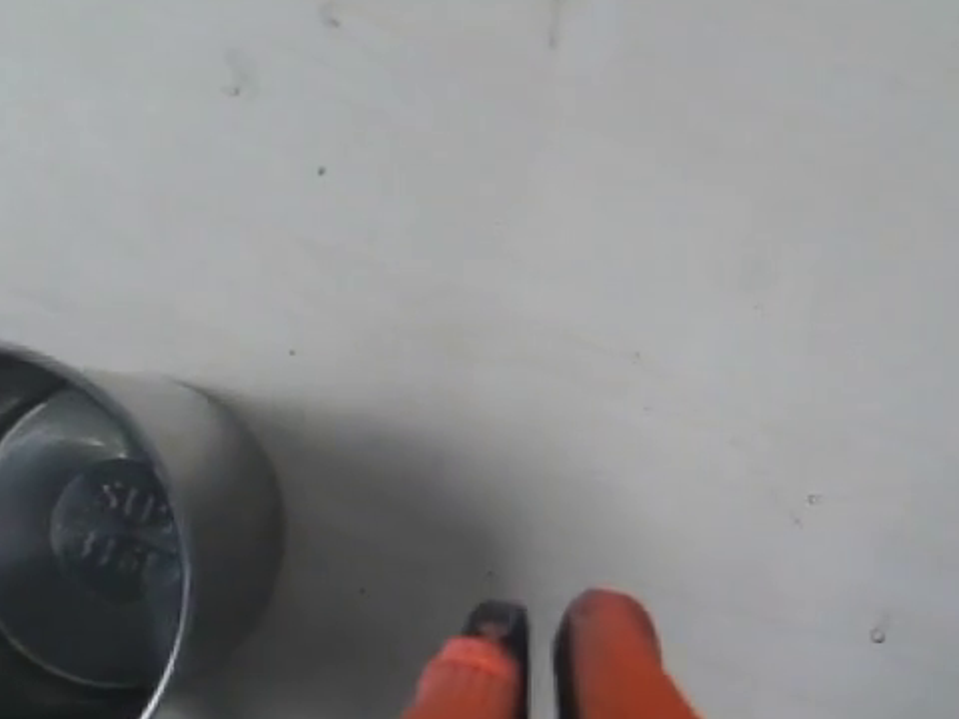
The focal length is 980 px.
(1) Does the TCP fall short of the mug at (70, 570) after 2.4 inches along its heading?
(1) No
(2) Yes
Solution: (2) Yes
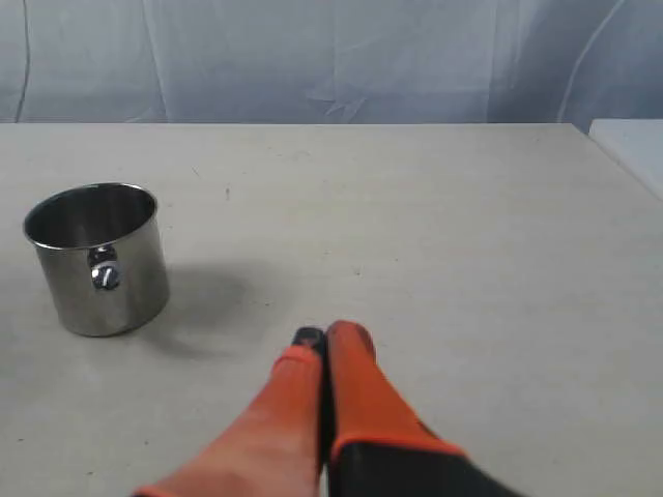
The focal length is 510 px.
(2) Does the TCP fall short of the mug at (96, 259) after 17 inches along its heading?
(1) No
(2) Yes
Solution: (1) No
